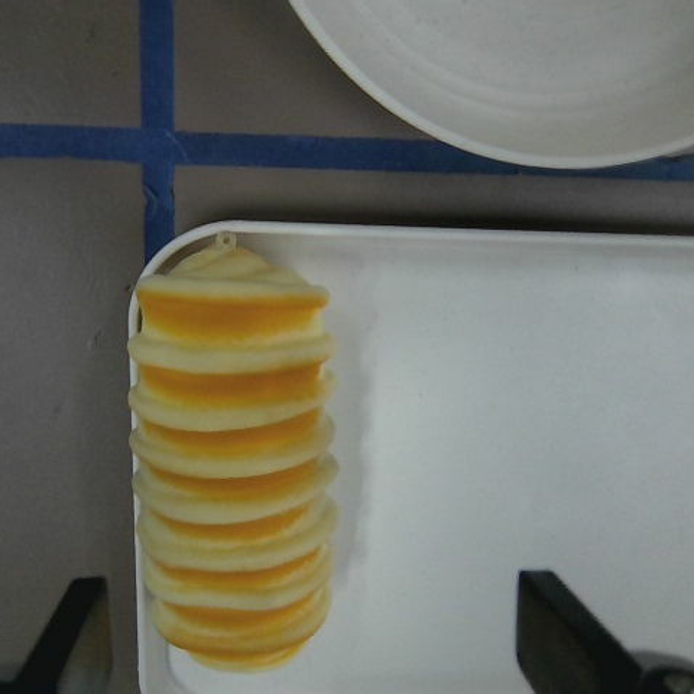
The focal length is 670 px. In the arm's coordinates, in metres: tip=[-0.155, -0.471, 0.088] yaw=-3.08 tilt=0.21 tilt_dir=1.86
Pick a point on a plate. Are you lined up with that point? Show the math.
Plate: at (540, 83)
Going straight down, the gripper lands at: (289, 486)
Offset right in the image ≈ 0.079 m
Offset up in the image ≈ 0.115 m
Image right, in the arm's axes = (cos(yaw), sin(yaw)) = (cos(-3.08), sin(-3.08)) = (-0.998, -0.062)
Image up, in the arm's axes = (-sin(yaw), cos(yaw)) = (0.062, -0.998)
Move = offset right × image right + offset up × image up = 0.079 × (-0.998, -0.062) + 0.115 × (0.062, -0.998) = (-0.072, -0.120) m
Target = tip + move = (-0.155, -0.471) + (-0.072, -0.120) = (-0.227, -0.591) m
Distance to move = √((-0.072)² + (-0.120)²) = 0.140 m
Lined up (within 0.02 m)? 0.140 ≥ 0.02, so no
